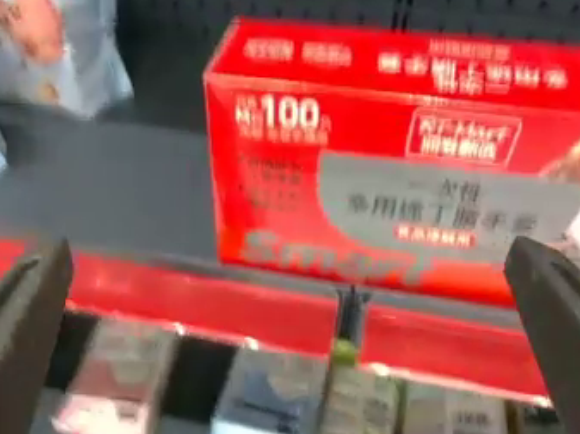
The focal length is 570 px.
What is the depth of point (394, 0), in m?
0.473
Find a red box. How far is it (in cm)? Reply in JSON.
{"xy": [410, 147], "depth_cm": 25.3}
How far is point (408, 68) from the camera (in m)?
0.253
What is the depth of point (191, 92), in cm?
48.0
